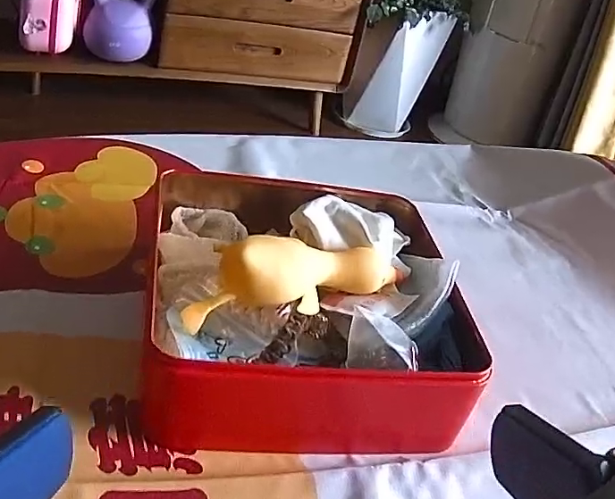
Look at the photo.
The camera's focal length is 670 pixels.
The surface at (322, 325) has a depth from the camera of 367 millimeters.
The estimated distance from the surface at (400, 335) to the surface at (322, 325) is 43 millimeters.
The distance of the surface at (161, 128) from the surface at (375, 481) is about 1470 millimeters.
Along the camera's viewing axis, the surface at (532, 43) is 1751 millimeters out.
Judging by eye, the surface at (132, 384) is 357 millimeters from the camera.
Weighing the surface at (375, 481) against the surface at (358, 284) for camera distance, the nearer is the surface at (375, 481).
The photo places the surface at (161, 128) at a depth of 1676 millimeters.
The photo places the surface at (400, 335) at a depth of 361 millimeters.
